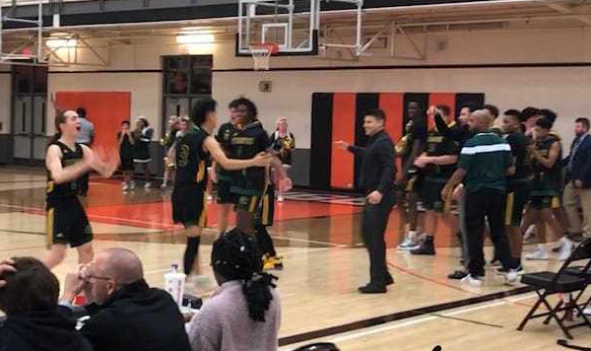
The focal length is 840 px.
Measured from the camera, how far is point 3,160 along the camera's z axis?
26.0 m

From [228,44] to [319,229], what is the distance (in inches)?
349

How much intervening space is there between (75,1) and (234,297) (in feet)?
65.4

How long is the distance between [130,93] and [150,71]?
2.96 feet

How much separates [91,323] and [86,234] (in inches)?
145

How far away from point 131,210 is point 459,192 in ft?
22.8

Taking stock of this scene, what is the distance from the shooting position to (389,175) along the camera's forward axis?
7.70 meters

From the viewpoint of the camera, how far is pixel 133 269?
318 centimetres

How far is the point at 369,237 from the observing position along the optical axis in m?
7.84

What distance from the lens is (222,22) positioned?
57.6 ft

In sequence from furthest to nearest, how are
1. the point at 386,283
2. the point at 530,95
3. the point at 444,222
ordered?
the point at 530,95 → the point at 444,222 → the point at 386,283

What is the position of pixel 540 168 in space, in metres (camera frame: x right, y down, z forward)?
(3.05, -0.09, 10.47)

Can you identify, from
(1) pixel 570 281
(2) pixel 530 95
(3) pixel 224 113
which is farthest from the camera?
(3) pixel 224 113

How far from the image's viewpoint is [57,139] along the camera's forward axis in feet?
21.3

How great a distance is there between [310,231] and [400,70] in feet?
21.5

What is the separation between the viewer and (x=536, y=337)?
21.4 feet

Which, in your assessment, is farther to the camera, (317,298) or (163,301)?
(317,298)

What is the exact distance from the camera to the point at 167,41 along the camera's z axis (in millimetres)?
21584

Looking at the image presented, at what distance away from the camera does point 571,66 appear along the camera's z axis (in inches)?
613

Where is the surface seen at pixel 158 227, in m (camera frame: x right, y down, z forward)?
(-2.01, 0.76, 12.29)

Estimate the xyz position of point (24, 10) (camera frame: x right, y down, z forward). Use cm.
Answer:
(-744, -453, 2304)

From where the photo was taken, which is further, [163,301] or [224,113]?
[224,113]

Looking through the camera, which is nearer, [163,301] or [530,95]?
[163,301]
